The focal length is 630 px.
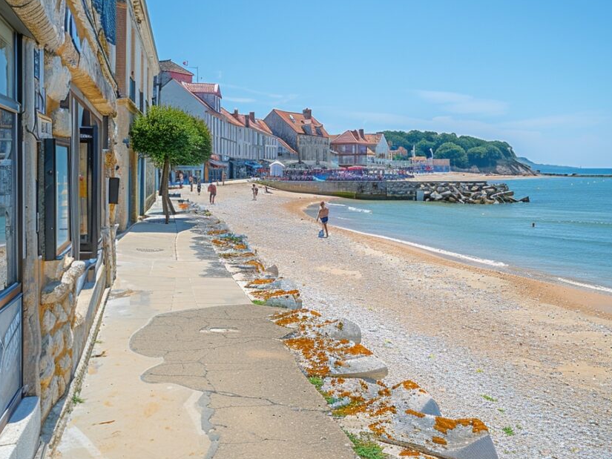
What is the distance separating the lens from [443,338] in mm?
12642

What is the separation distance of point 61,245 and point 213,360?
2172 mm

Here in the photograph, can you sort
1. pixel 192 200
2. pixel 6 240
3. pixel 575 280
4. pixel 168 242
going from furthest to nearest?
pixel 192 200 > pixel 575 280 > pixel 168 242 > pixel 6 240

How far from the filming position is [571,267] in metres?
24.9

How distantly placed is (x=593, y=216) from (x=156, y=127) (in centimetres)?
4236

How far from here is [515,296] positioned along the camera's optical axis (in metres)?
17.8

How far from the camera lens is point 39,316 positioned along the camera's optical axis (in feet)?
15.1

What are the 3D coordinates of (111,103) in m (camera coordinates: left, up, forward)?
(2.83, 1.85, 9.37)

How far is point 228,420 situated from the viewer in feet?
18.0

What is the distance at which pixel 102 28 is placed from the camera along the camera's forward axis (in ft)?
29.6

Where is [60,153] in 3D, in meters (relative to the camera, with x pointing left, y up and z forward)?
(2.16, 0.67, 5.69)

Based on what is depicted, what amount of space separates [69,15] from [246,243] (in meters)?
13.3

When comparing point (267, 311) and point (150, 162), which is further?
point (150, 162)

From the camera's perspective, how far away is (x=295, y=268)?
2038cm

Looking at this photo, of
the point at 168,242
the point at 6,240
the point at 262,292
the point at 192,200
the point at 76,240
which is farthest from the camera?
the point at 192,200

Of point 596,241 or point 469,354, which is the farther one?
point 596,241

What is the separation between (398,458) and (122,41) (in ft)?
56.6

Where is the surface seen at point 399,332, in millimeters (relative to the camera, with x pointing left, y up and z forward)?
(-1872, -2056, 12621)

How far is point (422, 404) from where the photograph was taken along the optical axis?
5.89 meters

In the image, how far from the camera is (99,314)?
8953 millimetres

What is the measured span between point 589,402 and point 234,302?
5.63 m

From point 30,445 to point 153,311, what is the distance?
5.31 m

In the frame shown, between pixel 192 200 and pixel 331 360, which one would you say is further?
pixel 192 200
